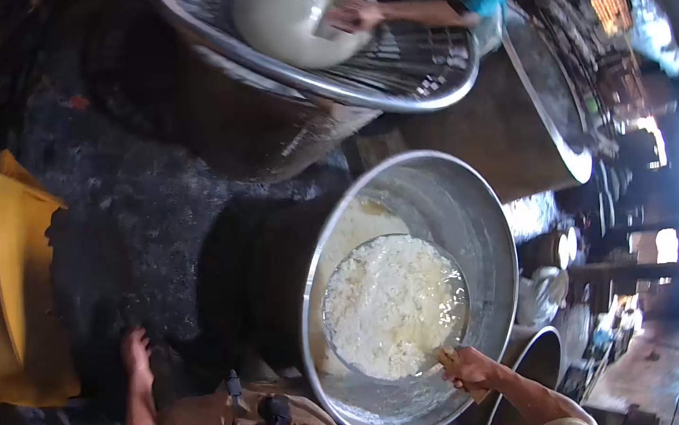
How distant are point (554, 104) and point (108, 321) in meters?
2.329

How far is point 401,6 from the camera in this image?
539 mm

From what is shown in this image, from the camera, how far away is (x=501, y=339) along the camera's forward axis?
2.633 feet

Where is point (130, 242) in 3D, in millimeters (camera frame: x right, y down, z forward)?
(-866, 108, 982)

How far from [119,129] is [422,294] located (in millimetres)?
1272

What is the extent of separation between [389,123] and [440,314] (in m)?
1.129

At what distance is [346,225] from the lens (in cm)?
113.1

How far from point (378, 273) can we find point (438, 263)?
0.123m

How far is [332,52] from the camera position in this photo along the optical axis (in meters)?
0.645

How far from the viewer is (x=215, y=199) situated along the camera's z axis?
118.3cm

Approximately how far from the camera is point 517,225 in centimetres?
226.2

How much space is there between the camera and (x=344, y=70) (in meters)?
0.726

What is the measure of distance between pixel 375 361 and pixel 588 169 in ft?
5.619

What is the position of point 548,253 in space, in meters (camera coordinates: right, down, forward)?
(1.965, 0.329, 2.202)

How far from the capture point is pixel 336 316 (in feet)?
1.675

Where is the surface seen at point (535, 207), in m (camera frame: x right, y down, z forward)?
(1.972, -0.101, 2.452)

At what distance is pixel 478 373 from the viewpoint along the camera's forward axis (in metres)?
0.410

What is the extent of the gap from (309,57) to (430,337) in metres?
0.666
